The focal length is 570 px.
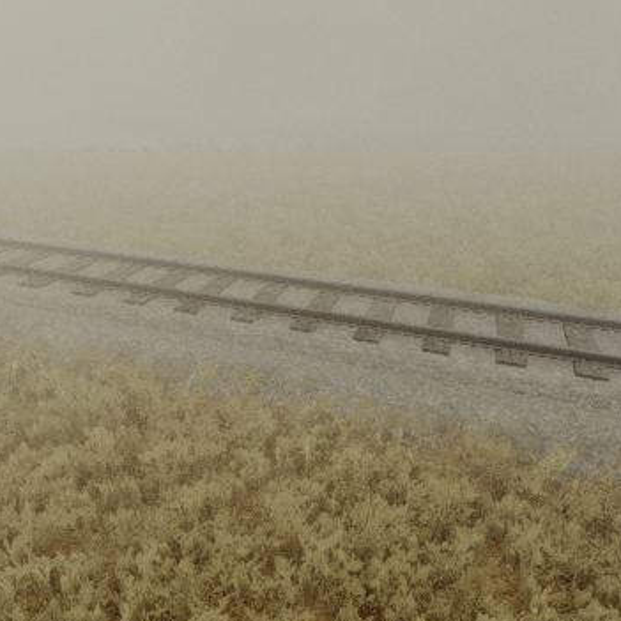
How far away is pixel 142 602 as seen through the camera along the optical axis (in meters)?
4.74

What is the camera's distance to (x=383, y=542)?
5437mm

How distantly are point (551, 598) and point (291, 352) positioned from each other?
4994mm

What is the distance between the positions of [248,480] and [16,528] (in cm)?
261

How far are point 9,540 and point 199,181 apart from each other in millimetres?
19698

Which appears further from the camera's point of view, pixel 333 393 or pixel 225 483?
pixel 333 393

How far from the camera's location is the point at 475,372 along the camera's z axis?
8620mm

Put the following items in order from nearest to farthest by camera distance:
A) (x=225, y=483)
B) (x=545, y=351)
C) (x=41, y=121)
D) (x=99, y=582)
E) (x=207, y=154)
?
(x=99, y=582)
(x=225, y=483)
(x=545, y=351)
(x=207, y=154)
(x=41, y=121)

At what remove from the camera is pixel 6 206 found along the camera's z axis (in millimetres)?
18363

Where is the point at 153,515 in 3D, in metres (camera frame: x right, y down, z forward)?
(-1.64, 2.15, 5.55)

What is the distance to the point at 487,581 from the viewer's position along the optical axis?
5.68 metres

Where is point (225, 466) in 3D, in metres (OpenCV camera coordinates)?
(-1.11, 2.03, 7.08)

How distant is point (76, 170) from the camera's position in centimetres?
2560

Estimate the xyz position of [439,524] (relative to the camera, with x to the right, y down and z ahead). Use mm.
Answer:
(1304, 2210, 5756)

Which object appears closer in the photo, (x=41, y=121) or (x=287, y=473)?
(x=287, y=473)

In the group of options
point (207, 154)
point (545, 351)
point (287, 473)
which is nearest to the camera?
point (287, 473)

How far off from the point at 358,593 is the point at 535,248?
13.7m

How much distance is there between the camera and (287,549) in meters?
5.79

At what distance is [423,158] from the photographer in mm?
33690

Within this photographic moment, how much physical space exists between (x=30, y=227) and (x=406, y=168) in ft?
62.2
